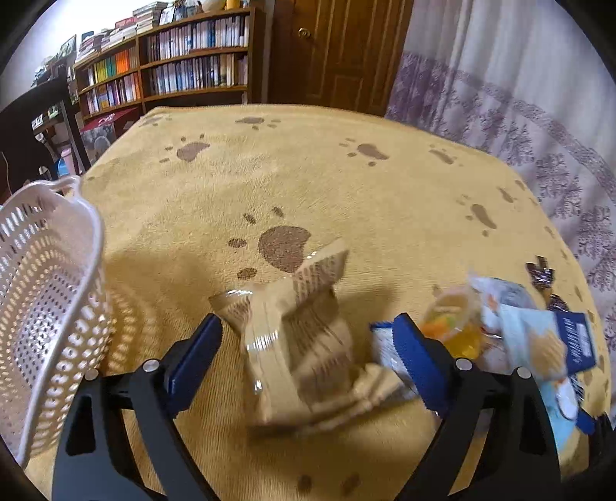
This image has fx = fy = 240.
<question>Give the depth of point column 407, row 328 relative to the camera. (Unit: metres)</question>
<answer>~0.093 m.</answer>
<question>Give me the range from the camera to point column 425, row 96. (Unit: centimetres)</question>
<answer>~91.7 cm.</answer>
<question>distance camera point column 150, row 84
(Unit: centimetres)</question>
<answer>~107.6 cm.</answer>
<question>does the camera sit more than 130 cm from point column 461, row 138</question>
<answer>No.</answer>
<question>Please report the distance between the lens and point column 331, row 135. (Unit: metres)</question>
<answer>~0.299 m.</answer>
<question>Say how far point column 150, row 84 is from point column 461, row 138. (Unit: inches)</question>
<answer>~75.2 in.</answer>
